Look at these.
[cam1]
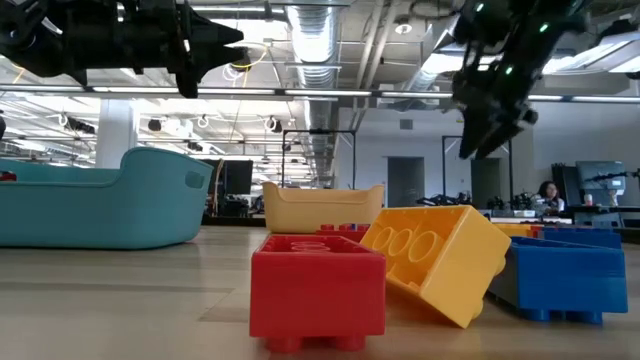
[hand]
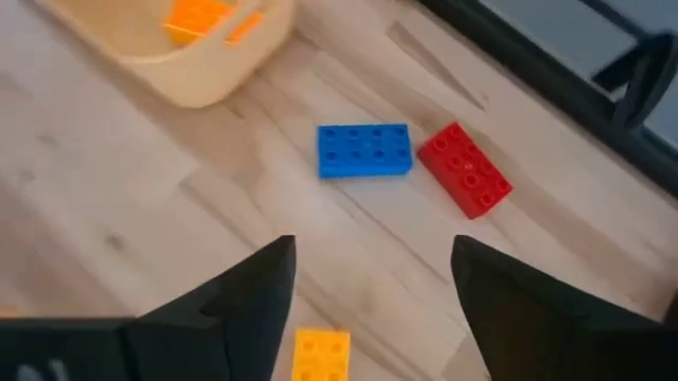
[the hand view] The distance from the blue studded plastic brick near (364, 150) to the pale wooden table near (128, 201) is 0.161 metres.
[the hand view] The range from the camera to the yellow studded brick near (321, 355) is 0.194 metres.
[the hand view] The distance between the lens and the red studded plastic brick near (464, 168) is 0.235 metres.
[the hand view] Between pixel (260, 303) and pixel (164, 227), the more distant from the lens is pixel (164, 227).
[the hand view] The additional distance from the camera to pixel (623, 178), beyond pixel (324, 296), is 0.039 metres.
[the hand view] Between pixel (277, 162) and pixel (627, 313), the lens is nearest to pixel (627, 313).
